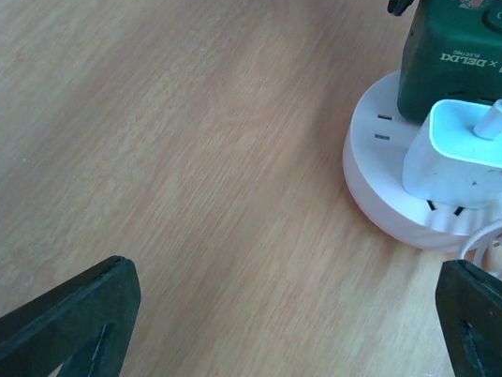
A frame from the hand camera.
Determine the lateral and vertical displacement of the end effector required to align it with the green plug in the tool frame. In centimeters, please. 7.7cm to the right and 5.0cm up in the gripper's frame.
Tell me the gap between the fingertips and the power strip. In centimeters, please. The fingertips are 11.2cm from the power strip.
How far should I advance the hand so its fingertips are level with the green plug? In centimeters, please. The green plug is 7.6cm ahead.
